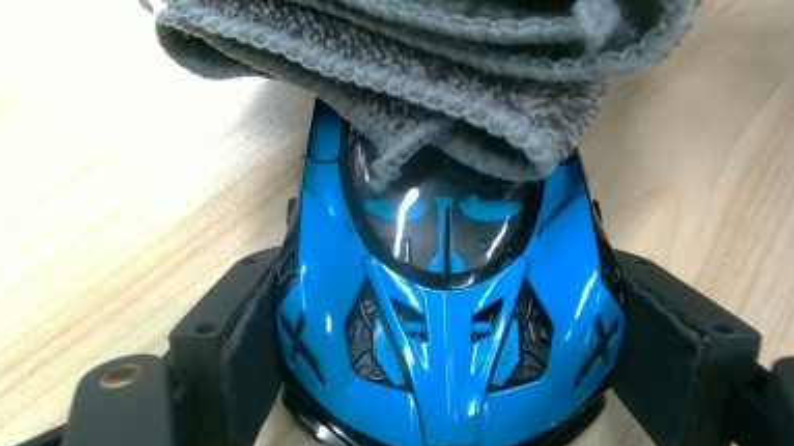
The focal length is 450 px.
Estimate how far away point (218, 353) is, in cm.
6.2
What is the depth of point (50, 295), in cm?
11.2
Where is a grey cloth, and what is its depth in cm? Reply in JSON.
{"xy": [471, 77], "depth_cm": 7.0}
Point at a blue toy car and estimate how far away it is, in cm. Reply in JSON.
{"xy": [450, 289], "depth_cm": 7.7}
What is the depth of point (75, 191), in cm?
12.8
